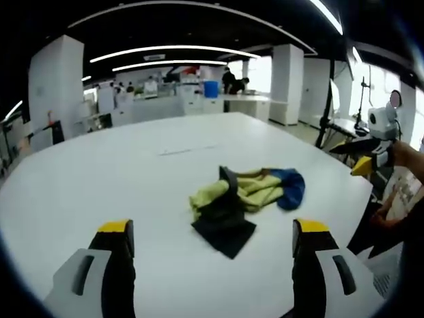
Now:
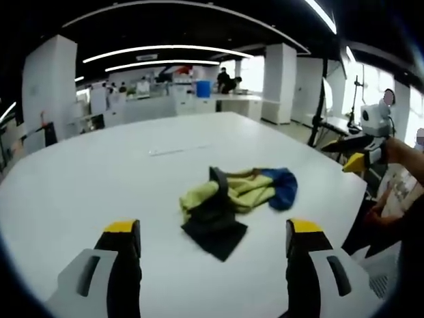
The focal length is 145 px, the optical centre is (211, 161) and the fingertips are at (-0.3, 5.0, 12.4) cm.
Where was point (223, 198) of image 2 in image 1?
[233, 197]
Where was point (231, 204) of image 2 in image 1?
[241, 203]
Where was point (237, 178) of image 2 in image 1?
[246, 178]
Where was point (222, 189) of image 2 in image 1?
[232, 188]
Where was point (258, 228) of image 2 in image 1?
[266, 227]
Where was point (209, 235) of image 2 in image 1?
[219, 233]
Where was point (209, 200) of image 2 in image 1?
[220, 198]
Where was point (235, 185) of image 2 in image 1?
[244, 185]
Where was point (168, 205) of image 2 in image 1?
[177, 204]
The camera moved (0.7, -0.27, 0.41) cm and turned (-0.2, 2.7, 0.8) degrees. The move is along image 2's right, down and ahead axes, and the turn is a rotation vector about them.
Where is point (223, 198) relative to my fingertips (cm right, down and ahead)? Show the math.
In image 1: (233, 197)
Lens distortion: small
With the camera's turn undone = (233, 197) rotated by (0.2, -2.7, -0.8) degrees = (227, 196)
Shift in x = 227 - 223 = 4 px, too small to triangulate
Depth by eye ≈ 28.6 cm
Right of the camera ≈ 2.5 cm
Down from the camera ≈ 7.5 cm
From the fingertips = (right, down, depth) - fingertips = (2.5, 7.5, 28.6) - (-0.3, 5.0, 12.4) = (2.8, 2.5, 16.2) cm
Is that point where the fingertips would close? no
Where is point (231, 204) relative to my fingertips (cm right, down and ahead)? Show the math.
In image 1: (241, 203)
Lens distortion: small
With the camera's turn undone = (241, 203) rotated by (0.2, -2.7, -0.8) degrees = (234, 202)
Shift in x = 234 - 231 = 3 px, too small to triangulate
Depth by eye ≈ 29.5 cm
Right of the camera ≈ 4.2 cm
Down from the camera ≈ 9.2 cm
From the fingertips = (right, down, depth) - fingertips = (4.2, 9.2, 29.5) - (-0.3, 5.0, 12.4) = (4.5, 4.2, 17.1) cm
Is that point where the fingertips would close? no
